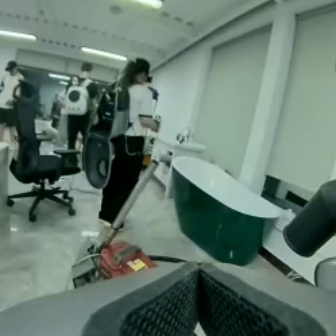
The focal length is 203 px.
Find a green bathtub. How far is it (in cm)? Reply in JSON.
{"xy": [226, 212], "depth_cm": 151.9}
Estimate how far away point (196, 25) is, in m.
3.304
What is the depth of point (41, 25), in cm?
359.4
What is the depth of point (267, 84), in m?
2.034
